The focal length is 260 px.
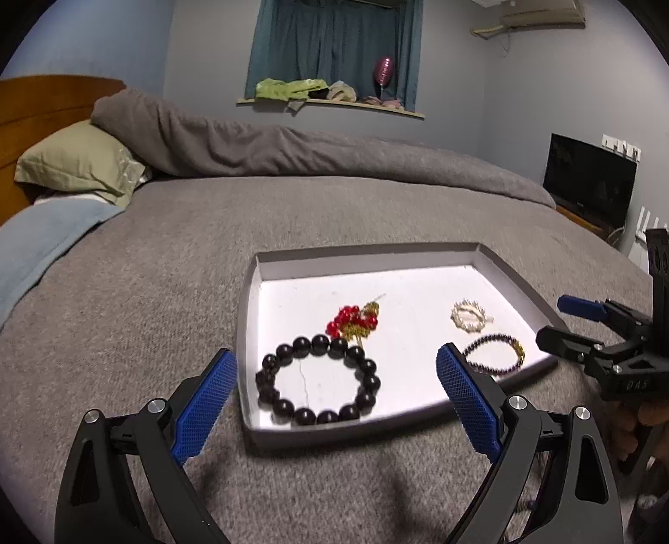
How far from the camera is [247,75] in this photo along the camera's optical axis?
1604mm

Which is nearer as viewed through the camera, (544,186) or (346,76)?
(544,186)

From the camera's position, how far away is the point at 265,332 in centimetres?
22.3

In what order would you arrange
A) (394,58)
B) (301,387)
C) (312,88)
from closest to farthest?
1. (301,387)
2. (312,88)
3. (394,58)

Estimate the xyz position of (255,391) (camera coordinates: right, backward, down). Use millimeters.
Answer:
(-54, -161, 80)

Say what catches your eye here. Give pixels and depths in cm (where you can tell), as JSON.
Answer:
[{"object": "black large-bead bracelet", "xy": [318, 380]}, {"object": "shallow white tray", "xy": [252, 294], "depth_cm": 24.3}, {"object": "rolled grey duvet", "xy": [295, 152], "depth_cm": 74.0}, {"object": "green pillow", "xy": [80, 161]}, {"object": "dark screen", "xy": [588, 178]}, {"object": "pearl ring-shaped clip", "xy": [470, 315]}]

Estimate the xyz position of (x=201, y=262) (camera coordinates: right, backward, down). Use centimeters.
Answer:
(-17.5, -31.7, -1.4)

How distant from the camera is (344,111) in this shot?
6.409ft

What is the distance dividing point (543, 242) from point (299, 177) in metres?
0.674

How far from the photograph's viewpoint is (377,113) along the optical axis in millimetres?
2006

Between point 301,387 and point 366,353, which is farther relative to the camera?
point 366,353

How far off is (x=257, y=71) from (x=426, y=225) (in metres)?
2.114

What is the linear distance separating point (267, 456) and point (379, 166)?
31.54 inches

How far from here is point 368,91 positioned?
93.06 inches

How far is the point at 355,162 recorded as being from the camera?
2.509 ft

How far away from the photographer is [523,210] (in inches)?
27.70

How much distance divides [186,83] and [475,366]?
2.463 metres

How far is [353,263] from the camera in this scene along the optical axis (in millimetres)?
300
